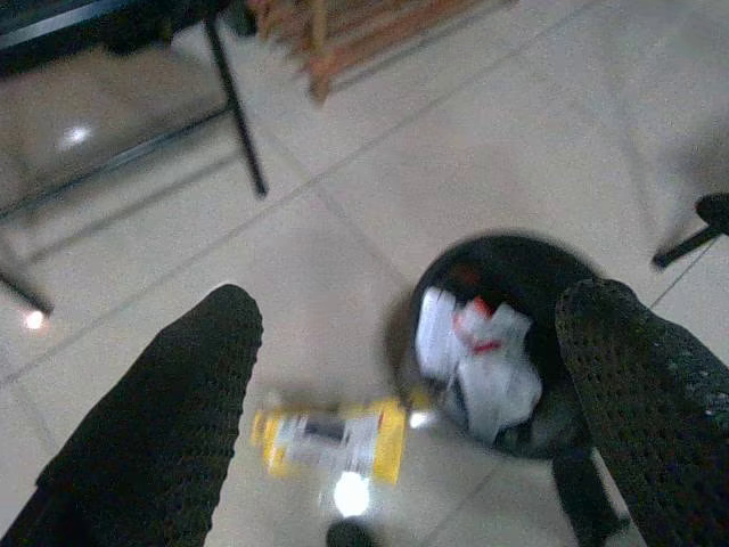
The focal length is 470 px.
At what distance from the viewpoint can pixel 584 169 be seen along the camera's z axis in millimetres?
877

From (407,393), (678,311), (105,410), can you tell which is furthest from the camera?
(678,311)

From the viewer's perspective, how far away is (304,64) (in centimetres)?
89.6

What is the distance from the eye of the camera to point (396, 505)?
2.059 feet

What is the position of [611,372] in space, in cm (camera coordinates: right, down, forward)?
(4.3, 1.7, 8.1)

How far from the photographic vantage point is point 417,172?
33.24 inches

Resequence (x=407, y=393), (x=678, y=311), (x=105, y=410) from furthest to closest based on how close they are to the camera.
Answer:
(x=678, y=311), (x=407, y=393), (x=105, y=410)

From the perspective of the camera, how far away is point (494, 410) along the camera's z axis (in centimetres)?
61.0

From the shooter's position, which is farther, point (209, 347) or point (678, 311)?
point (678, 311)

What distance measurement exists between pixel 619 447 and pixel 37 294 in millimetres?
805

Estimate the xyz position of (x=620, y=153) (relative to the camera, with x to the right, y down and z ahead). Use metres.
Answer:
(0.490, -0.232, 0.897)

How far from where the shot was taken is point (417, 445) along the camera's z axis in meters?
0.652

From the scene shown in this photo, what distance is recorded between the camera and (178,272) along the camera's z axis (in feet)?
2.375

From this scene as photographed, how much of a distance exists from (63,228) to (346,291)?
0.458m

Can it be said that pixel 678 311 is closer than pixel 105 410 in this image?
No

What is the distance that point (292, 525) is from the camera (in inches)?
24.25

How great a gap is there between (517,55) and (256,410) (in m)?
0.854

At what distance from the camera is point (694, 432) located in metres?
0.062

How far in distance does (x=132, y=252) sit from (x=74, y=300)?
10.7 centimetres

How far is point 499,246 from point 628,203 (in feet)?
1.531

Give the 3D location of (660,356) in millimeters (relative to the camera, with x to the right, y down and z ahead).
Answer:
(44, 13, 69)

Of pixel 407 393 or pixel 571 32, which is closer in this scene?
pixel 407 393

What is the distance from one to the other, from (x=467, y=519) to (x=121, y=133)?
82.7 centimetres
